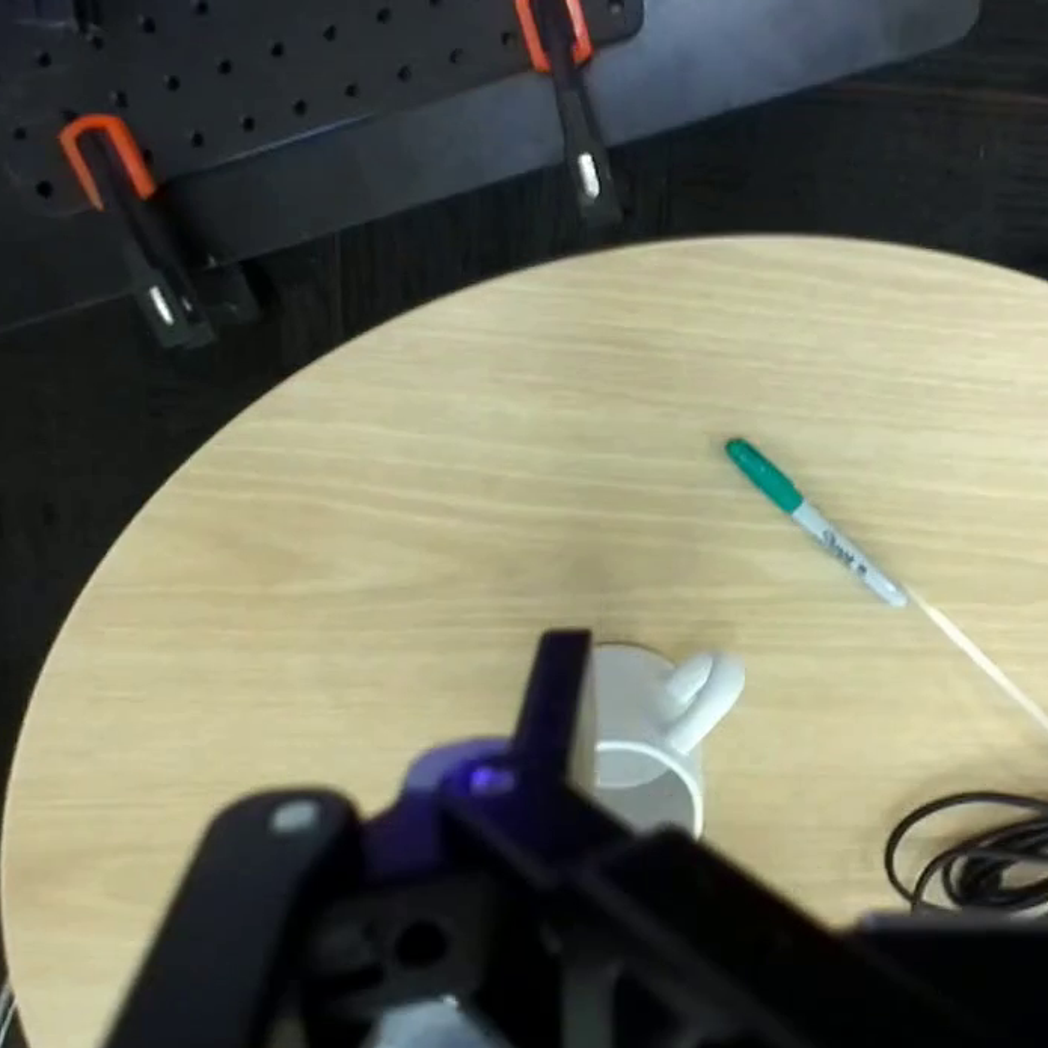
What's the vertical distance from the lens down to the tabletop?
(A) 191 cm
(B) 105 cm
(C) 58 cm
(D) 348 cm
C
